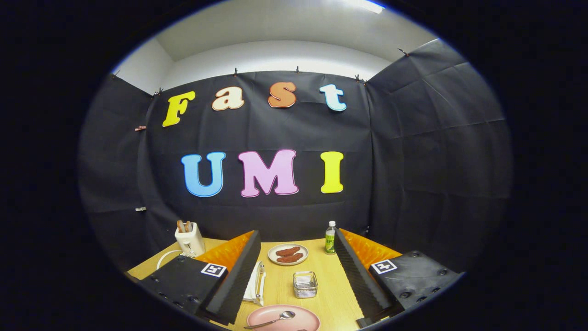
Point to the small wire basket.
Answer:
[305, 284]

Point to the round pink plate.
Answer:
[296,320]

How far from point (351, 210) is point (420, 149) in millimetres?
652

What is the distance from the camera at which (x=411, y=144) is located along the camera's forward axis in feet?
2.362

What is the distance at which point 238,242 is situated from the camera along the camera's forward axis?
0.111m

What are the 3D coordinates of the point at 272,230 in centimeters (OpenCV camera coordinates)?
(-15.0, 40.6, 83.2)

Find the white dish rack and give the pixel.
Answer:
(255, 284)

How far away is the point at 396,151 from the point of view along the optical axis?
2.737ft

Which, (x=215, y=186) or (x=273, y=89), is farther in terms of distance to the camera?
(x=273, y=89)

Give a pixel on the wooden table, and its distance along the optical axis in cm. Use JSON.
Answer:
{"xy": [321, 257], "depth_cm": 60.1}

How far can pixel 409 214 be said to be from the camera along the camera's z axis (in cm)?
71.3

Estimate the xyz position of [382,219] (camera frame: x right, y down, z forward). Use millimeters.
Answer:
(610, 392, 902)

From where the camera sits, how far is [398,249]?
71.3cm

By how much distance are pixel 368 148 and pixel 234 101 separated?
1.019 meters

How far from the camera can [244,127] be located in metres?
0.839

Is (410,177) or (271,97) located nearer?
(410,177)

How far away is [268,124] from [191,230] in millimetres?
818

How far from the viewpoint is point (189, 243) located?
479mm

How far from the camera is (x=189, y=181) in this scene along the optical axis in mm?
746

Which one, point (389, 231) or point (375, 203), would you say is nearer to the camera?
point (389, 231)

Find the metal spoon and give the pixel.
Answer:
[271, 320]
